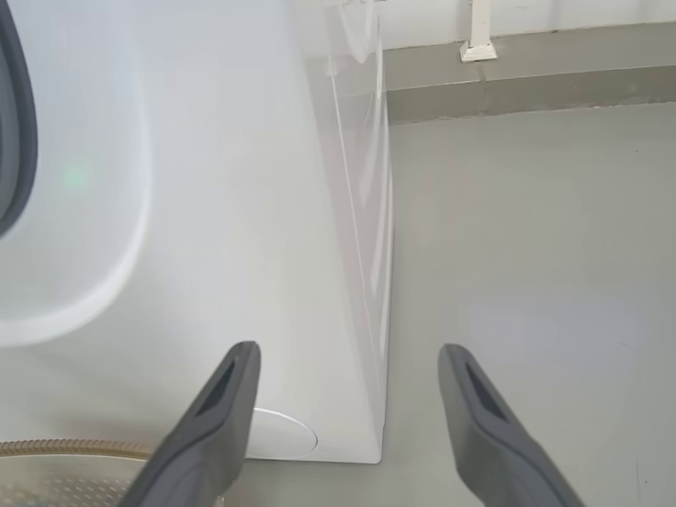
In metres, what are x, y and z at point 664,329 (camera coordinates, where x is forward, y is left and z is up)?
(0.497, -0.363, -0.084)

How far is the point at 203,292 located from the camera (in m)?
0.267

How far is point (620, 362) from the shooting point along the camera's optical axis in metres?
0.473

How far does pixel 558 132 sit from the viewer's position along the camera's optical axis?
84.2 centimetres

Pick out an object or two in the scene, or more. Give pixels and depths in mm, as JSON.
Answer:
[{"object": "basket", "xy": [22, 476], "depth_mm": 373}]

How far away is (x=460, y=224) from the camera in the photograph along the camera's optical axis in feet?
2.230

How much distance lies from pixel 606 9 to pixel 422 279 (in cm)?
79.5

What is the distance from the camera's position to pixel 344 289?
0.254m

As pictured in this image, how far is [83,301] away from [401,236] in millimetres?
461

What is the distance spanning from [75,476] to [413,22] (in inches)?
38.67

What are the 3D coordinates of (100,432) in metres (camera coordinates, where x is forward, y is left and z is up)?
(0.429, 0.233, -0.175)

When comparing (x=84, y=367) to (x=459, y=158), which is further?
(x=459, y=158)

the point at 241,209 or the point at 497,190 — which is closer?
the point at 241,209

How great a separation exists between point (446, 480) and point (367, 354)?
0.183 metres

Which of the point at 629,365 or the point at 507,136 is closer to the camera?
the point at 629,365

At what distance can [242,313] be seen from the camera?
0.276 metres

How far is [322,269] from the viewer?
244 mm

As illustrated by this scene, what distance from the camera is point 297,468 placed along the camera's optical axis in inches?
17.20
